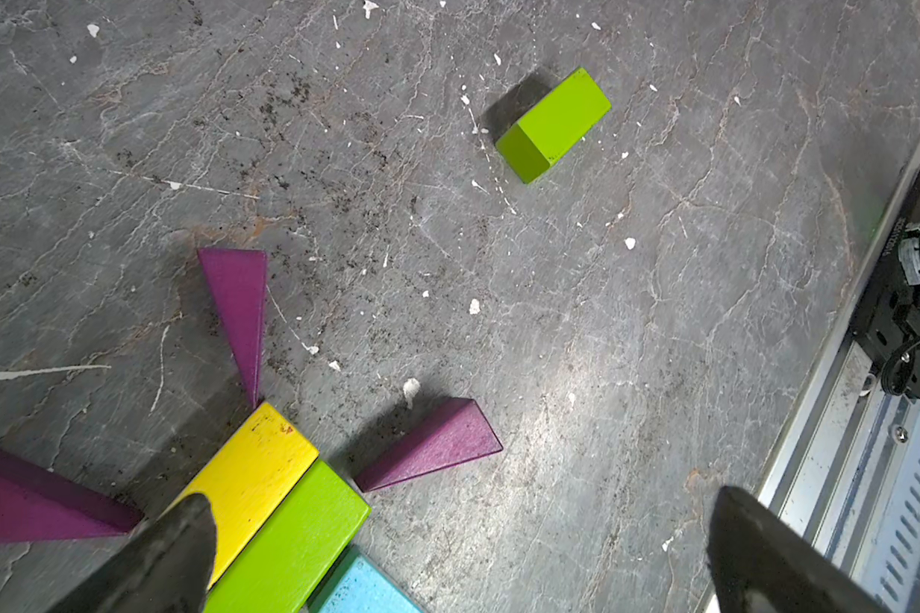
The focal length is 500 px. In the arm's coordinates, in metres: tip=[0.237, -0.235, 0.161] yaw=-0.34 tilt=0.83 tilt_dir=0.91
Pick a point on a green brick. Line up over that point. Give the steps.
Green brick: at (267, 584)
Spot straight below the gripper: (356, 458)
Error right in the picture ≈ -0.034 m
Error up in the picture ≈ -0.036 m
Picture right, in the arm's axes = (cos(yaw), sin(yaw)) = (cos(-0.34), sin(-0.34)) = (0.943, -0.333)
Picture up, in the arm's axes = (-sin(yaw), cos(yaw)) = (0.333, 0.943)
Move = error right × picture right + error up × picture up = -0.034 × (0.943, -0.333) + (-0.036) × (0.333, 0.943) = (-0.044, -0.023) m
Target = tip + move = (0.237, -0.235) + (-0.044, -0.023) = (0.193, -0.258) m
Distance to move = √((-0.044)² + (-0.023)²) = 0.050 m
Lined up to begin with (within 0.02 m)? 0.050 ≥ 0.02, so no
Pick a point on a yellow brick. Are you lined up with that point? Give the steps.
Yellow brick: at (267, 456)
Spot straight below the gripper: (356, 458)
Error right in the picture ≈ -0.038 m
Error up in the picture ≈ 0.003 m
Picture right, in the arm's axes = (cos(yaw), sin(yaw)) = (cos(-0.34), sin(-0.34)) = (0.943, -0.333)
Picture up, in the arm's axes = (-sin(yaw), cos(yaw)) = (0.333, 0.943)
Move = error right × picture right + error up × picture up = -0.038 × (0.943, -0.333) + 0.003 × (0.333, 0.943) = (-0.035, 0.015) m
Target = tip + move = (0.237, -0.235) + (-0.035, 0.015) = (0.202, -0.220) m
Distance to move = √((-0.035)² + 0.015²) = 0.038 m
Lined up (within 0.02 m)? 0.038 ≥ 0.02, so no
